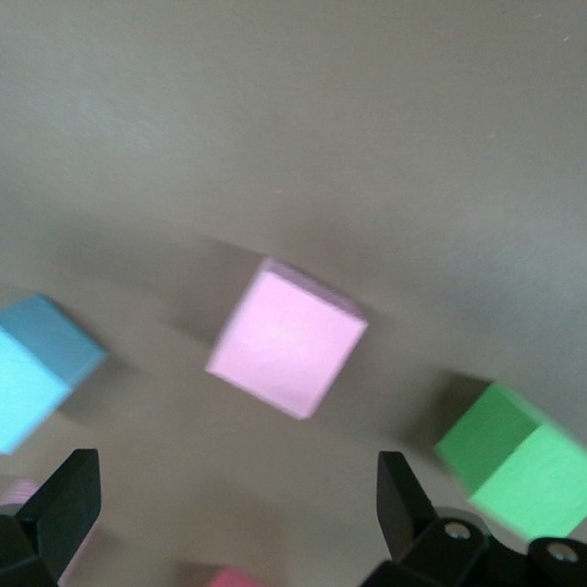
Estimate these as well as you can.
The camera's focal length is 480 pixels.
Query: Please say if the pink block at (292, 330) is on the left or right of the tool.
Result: right
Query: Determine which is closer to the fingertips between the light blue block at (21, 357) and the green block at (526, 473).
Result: the light blue block
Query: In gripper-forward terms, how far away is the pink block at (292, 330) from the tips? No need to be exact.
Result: 9 centimeters
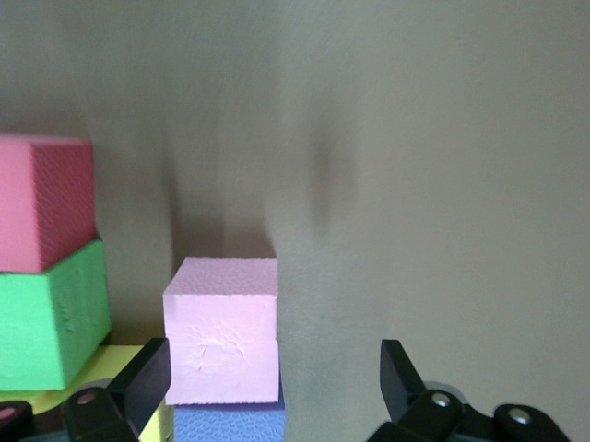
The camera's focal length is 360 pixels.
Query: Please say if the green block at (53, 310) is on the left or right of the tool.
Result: left
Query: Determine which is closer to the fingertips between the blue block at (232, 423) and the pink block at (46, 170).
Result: the blue block
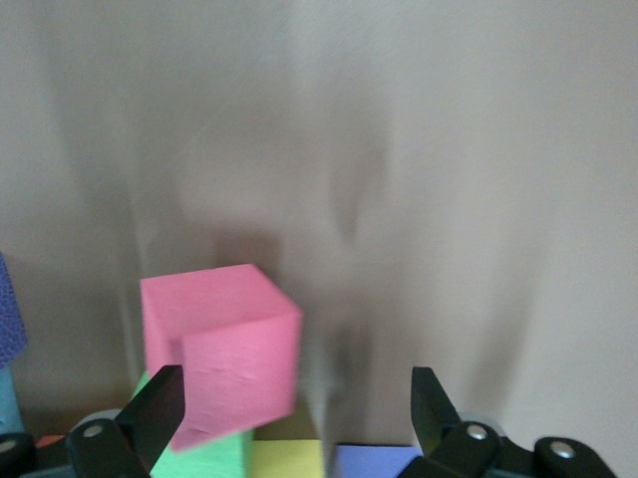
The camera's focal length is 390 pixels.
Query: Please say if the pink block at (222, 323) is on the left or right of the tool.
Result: left
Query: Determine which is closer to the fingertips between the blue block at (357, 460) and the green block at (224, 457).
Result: the green block
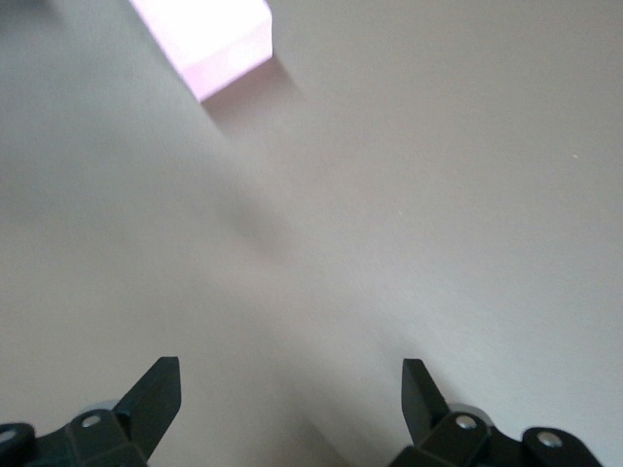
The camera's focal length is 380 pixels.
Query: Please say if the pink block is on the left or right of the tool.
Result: left
